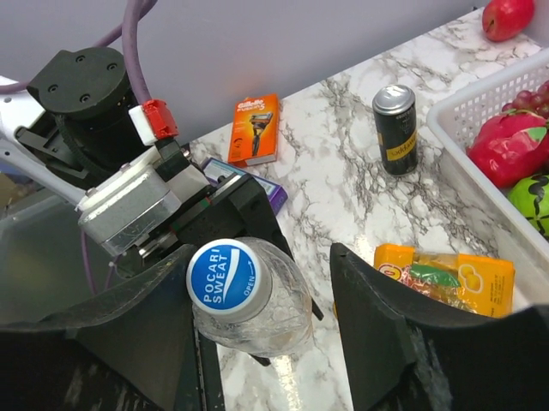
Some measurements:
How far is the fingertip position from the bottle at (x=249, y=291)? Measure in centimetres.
3.0
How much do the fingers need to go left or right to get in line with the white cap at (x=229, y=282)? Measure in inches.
0.4 left
